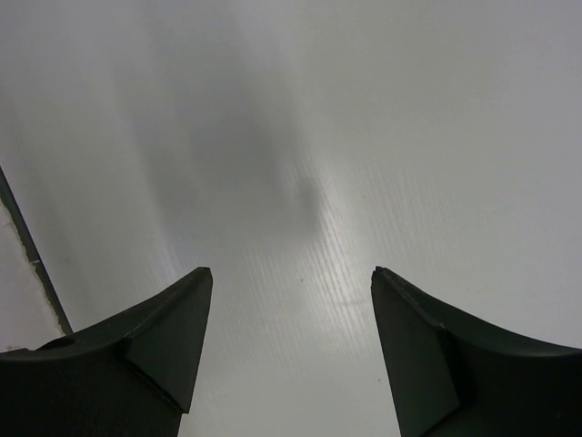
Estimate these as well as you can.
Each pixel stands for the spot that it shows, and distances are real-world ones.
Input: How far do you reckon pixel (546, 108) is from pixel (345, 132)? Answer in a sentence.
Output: The segment joining pixel (546, 108) and pixel (345, 132) has a length of 17.2 centimetres.
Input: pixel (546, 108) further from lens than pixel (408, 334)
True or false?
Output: true
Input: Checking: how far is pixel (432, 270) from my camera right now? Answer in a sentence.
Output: In this image, the depth of pixel (432, 270) is roughly 31.1 centimetres.
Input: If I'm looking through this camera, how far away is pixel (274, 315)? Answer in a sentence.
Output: The estimated depth of pixel (274, 315) from the camera is 30.8 centimetres.
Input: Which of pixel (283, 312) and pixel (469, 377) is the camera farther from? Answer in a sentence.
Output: Checking pixel (283, 312) against pixel (469, 377), the farther from the camera turns out to be pixel (283, 312).
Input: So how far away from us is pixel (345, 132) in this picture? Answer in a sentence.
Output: The camera sees pixel (345, 132) at a depth of 29.0 centimetres.
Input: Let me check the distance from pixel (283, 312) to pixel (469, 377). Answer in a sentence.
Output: Taking depth into account, pixel (283, 312) and pixel (469, 377) are 24.9 centimetres apart.
